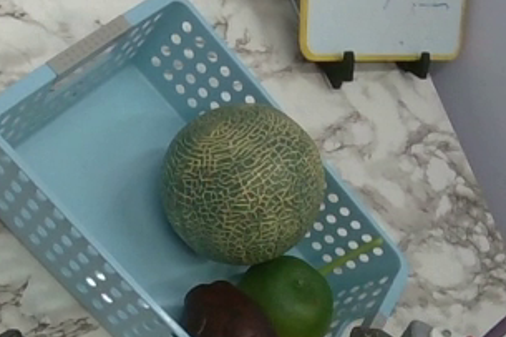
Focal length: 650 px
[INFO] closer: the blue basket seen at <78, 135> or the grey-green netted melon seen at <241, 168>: the grey-green netted melon
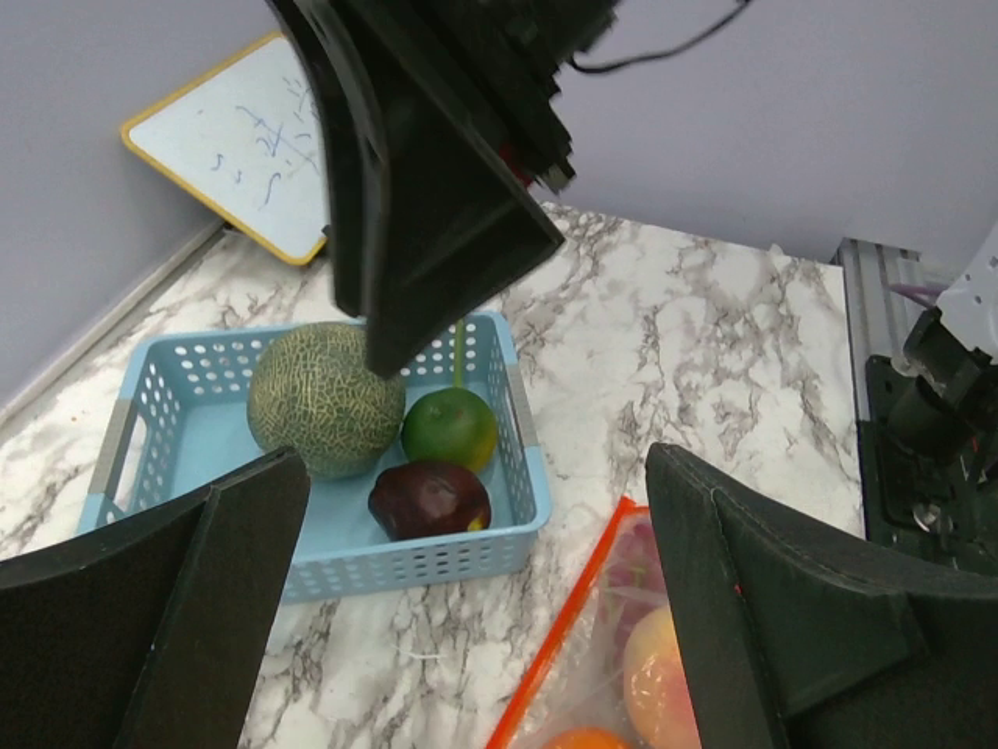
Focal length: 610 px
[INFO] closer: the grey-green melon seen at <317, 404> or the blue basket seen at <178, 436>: the grey-green melon
